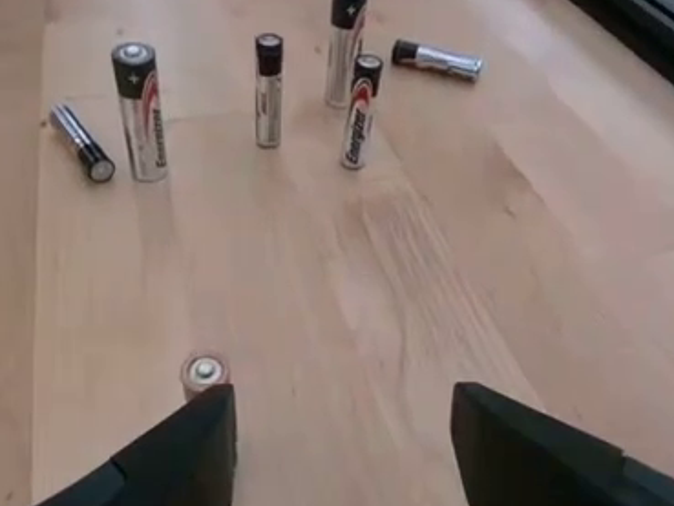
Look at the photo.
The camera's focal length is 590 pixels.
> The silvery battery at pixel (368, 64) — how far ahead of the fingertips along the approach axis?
Approximately 123 mm
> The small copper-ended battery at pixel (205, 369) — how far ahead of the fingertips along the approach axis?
Approximately 13 mm
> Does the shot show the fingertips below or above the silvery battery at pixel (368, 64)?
Below
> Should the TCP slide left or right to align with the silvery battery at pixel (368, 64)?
Right
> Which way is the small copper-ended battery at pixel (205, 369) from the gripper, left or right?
Left
